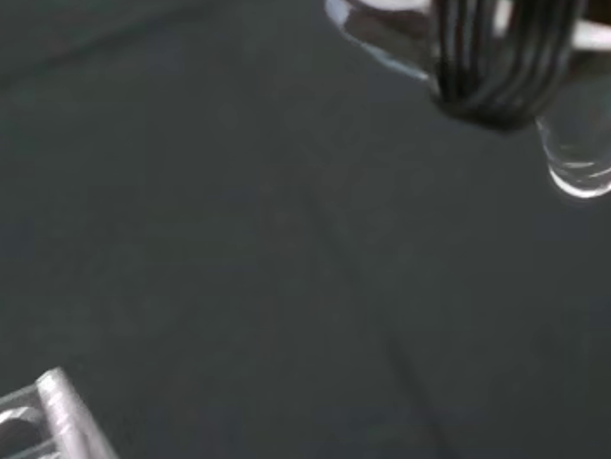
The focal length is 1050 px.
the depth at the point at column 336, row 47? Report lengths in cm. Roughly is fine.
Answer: About 49 cm from the camera.
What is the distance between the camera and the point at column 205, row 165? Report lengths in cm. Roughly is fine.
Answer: That's 46 cm.
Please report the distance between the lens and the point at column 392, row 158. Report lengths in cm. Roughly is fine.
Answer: 45 cm, roughly.
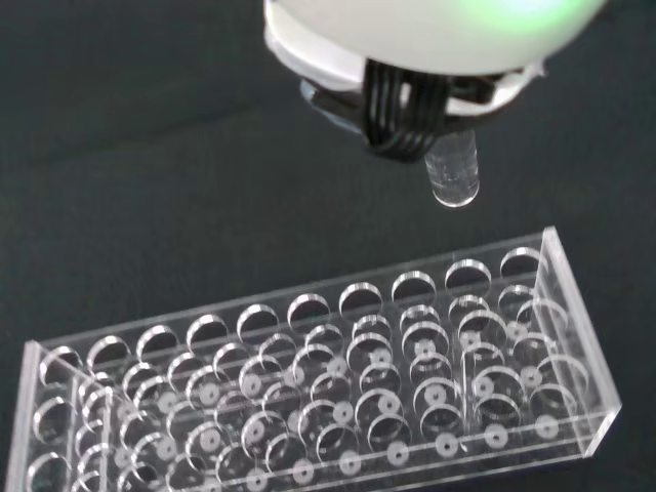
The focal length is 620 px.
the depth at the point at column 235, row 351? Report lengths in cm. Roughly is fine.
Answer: About 36 cm from the camera.
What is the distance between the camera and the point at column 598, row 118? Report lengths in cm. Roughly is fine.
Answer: That's 39 cm.
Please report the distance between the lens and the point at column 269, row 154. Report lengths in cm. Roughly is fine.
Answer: 43 cm, roughly.
